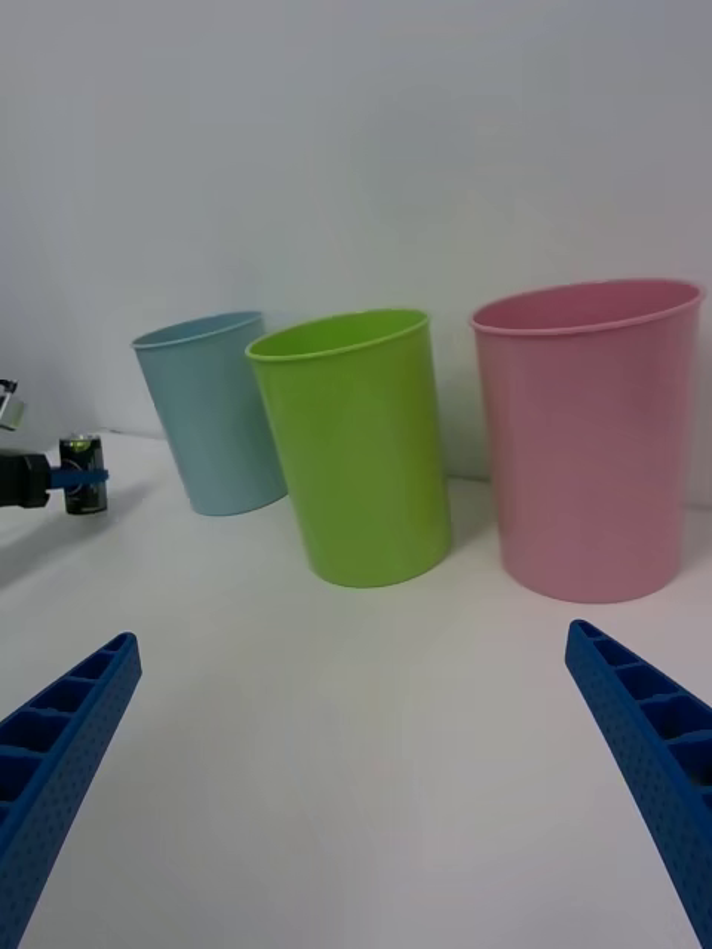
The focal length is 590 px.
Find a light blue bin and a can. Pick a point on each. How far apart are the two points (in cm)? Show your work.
Light blue bin: pixel (215, 412), depth: about 65.4 cm
Can: pixel (85, 501), depth: about 77.5 cm
Offset in the image plane: about 22.8 cm
Depth offset = 77.5 - 65.4 = 12.1 cm
Straight-line distance = sqrt(offset in the image plane^2 + depth offset^2) = sqrt(22.8^2 + 12.1^2) = 25.8 cm
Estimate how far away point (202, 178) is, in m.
0.67
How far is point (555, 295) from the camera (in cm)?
47.0
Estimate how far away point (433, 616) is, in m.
0.48
